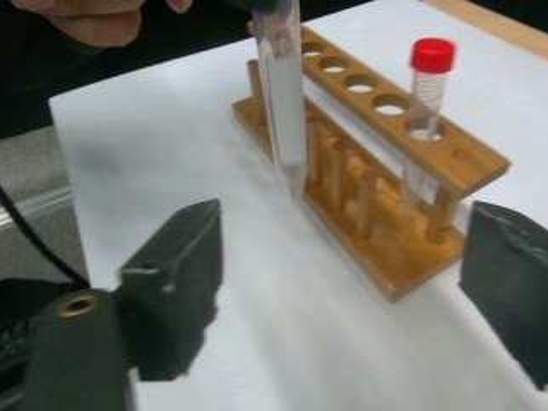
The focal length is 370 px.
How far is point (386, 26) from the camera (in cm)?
49.1
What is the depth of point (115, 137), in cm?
36.1
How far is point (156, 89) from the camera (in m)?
0.42
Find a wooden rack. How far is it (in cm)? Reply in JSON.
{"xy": [403, 244], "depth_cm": 24.5}
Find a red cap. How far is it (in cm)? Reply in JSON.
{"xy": [434, 50], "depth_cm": 17.7}
